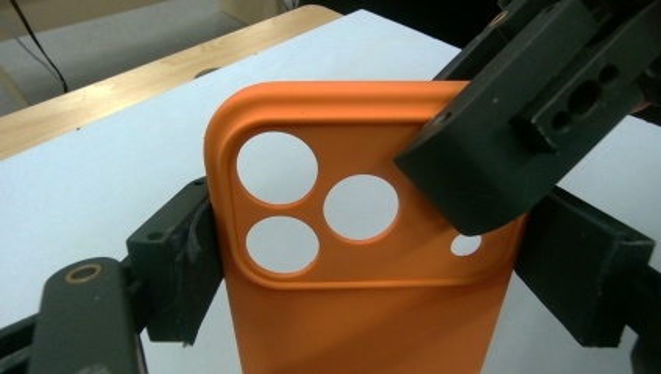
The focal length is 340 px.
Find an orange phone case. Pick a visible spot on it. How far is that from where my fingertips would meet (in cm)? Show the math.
Where the fingertips would meet: pixel (360, 193), depth ≈ 11.2 cm
Orange phone case: pixel (366, 258), depth ≈ 8.5 cm
Forward = object depth - fingertip depth = 8.5 - 11.2 = -2.7 cm
Right of the fingertips ≈ -0.1 cm
Down from the fingertips ≈ 1.6 cm
Straight-line distance = √(forward² + right² + down²) = √((-2.7)² + (-0.1)² + 1.6²) = 3.1 cm
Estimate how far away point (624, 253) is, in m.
0.07
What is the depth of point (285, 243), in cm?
23.3
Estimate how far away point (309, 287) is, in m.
0.09
